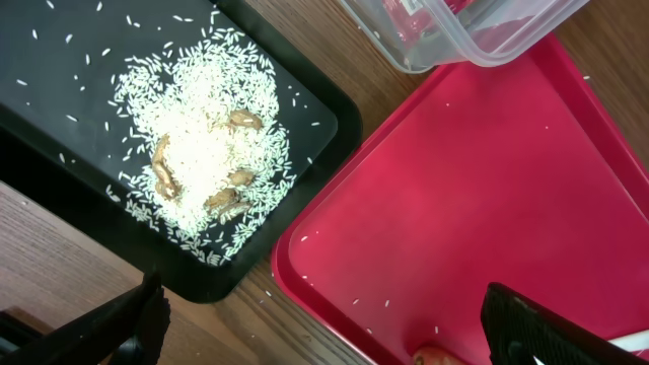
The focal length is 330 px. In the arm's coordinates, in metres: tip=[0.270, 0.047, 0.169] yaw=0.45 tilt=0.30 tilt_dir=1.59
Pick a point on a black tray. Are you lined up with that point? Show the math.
Black tray: pixel (61, 91)
Spot straight below the gripper: (296, 185)
Gap right in the picture ≈ -0.167 m
Gap up in the picture ≈ 0.071 m
Picture right, in the arm's axes = (cos(yaw), sin(yaw)) = (cos(0.45), sin(0.45)) = (0.900, 0.435)
Picture up, in the arm's axes = (-sin(yaw), cos(yaw)) = (-0.435, 0.900)
Move = gap right × picture right + gap up × picture up = -0.167 × (0.900, 0.435) + 0.071 × (-0.435, 0.900) = (-0.181, -0.009) m
Target = tip + move = (0.270, 0.047) + (-0.181, -0.009) = (0.089, 0.038) m
Length of the move = √((-0.181)² + (-0.009)²) = 0.181 m
Lined up (within 0.02 m)? 0.181 ≥ 0.02, so no
